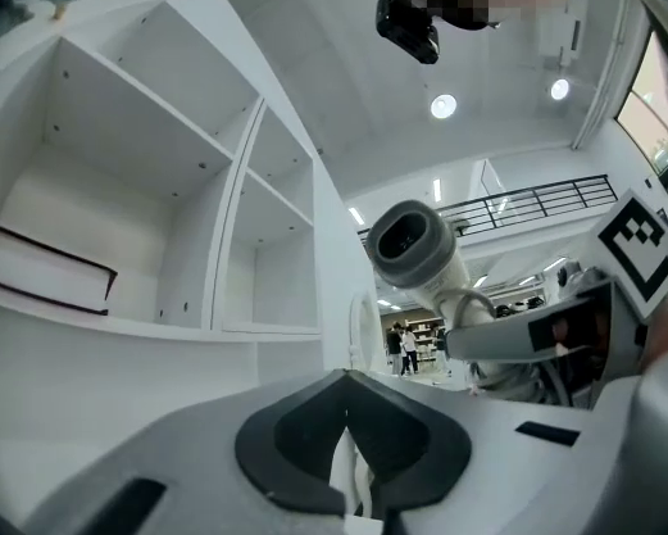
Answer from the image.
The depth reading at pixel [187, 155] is 0.29 metres.
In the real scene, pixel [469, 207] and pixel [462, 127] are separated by 2.12 metres, point to point.
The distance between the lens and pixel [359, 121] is 3.87 metres.
